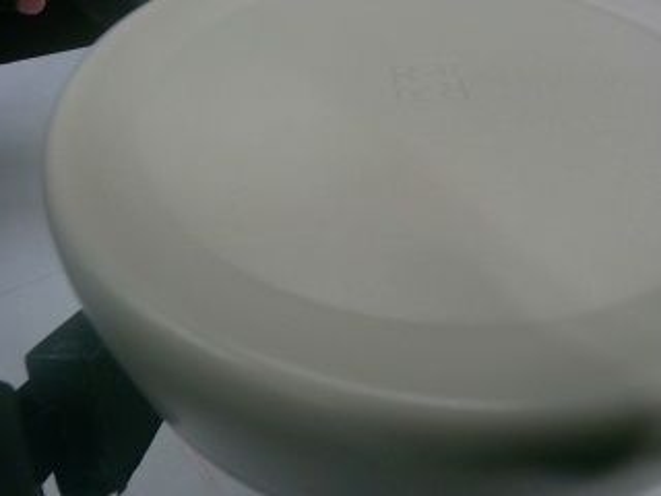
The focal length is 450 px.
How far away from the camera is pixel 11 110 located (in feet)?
1.10

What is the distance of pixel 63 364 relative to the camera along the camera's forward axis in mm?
67

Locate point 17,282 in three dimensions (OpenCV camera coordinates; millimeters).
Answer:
(-158, 17, 235)

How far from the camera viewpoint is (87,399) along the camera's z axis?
0.07 m

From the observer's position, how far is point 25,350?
20.8cm

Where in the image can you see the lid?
(414, 187)

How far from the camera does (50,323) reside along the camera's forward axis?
0.22 meters

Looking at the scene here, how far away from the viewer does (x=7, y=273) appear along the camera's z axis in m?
0.24

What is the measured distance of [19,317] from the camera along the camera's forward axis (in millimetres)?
220

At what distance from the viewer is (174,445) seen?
0.574ft

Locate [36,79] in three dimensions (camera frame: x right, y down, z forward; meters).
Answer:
(-0.228, -0.131, 0.359)
